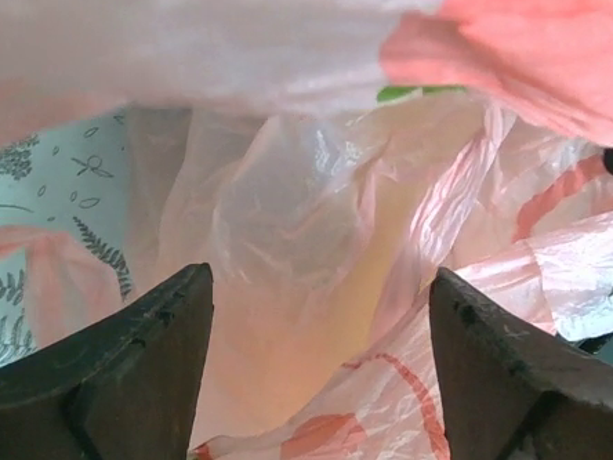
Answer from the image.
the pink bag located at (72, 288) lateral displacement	Left: 5.0 in.
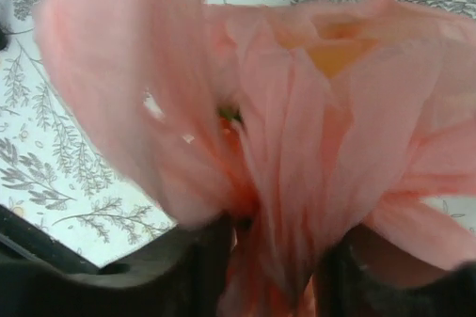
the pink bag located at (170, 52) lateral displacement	Left: 1.3 in.
